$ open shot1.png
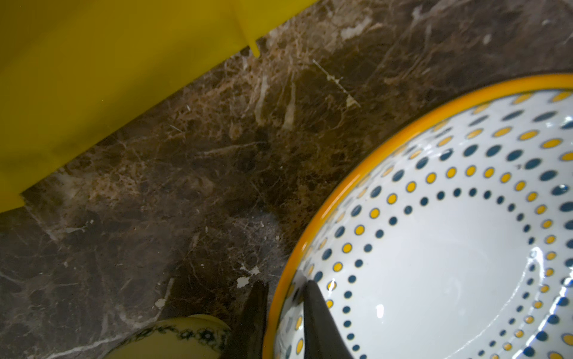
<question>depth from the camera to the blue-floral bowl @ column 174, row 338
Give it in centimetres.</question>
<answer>10.2</answer>
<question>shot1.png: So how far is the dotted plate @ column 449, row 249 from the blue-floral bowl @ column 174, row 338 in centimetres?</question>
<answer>15.5</answer>
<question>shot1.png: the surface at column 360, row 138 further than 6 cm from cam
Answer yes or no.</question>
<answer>Yes</answer>
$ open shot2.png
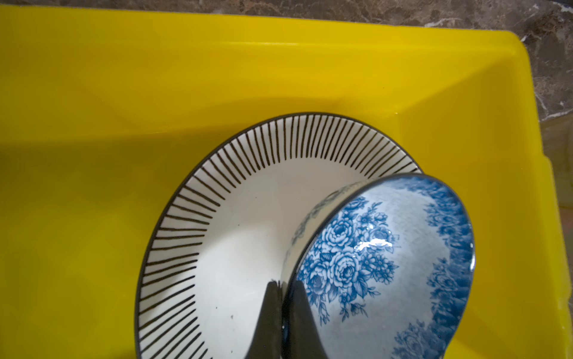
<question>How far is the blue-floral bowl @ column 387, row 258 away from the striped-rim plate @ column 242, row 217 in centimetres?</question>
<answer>10.2</answer>
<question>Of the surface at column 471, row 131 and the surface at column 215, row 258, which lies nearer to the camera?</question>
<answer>surface at column 215, row 258</answer>
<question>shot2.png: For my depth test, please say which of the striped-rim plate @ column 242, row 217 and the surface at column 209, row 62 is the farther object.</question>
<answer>striped-rim plate @ column 242, row 217</answer>
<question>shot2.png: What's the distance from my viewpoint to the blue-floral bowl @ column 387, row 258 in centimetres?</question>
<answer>13.6</answer>
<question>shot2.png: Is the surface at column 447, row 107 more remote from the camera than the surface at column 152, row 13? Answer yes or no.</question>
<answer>Yes</answer>
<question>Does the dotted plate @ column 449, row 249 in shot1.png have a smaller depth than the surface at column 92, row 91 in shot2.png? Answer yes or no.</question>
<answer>No</answer>
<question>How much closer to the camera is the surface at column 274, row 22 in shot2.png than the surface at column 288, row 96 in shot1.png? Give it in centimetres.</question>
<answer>2.5</answer>
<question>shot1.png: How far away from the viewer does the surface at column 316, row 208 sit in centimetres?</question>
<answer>12.7</answer>
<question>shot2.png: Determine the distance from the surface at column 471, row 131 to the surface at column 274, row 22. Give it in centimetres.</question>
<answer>16.7</answer>
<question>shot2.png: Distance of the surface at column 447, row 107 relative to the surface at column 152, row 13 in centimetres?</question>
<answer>20.7</answer>
